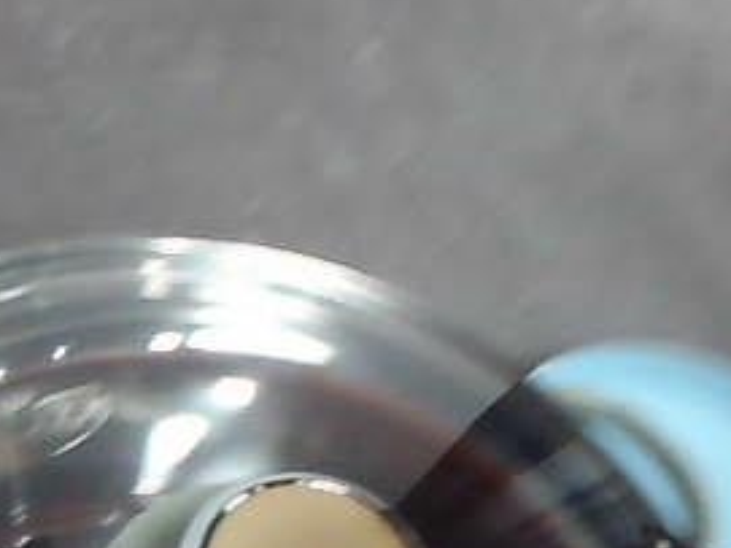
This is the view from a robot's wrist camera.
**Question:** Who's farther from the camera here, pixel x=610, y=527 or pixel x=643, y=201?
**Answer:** pixel x=643, y=201

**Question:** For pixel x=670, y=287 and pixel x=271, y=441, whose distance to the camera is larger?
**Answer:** pixel x=670, y=287

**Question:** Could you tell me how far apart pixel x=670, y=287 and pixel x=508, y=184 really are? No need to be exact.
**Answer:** approximately 87 millimeters

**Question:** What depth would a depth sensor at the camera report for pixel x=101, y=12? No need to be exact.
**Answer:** approximately 570 millimeters

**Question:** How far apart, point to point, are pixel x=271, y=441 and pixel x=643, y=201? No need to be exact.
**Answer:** approximately 326 millimeters

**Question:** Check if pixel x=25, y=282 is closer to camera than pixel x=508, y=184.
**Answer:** yes

